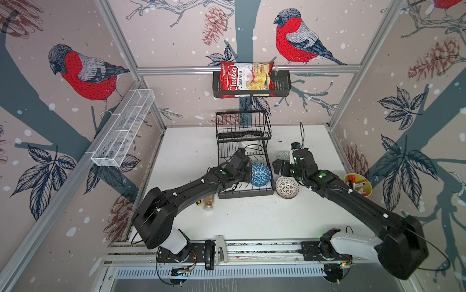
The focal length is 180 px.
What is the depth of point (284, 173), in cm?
73.9
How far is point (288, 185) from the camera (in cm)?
90.8
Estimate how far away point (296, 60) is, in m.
0.940
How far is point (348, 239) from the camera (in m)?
0.582
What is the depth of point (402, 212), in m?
0.736
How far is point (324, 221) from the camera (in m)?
0.825
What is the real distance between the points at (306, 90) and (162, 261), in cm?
114.2
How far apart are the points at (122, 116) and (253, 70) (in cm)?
64.5
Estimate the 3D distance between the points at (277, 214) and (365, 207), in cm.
45.0
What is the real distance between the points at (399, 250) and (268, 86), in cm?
75.2
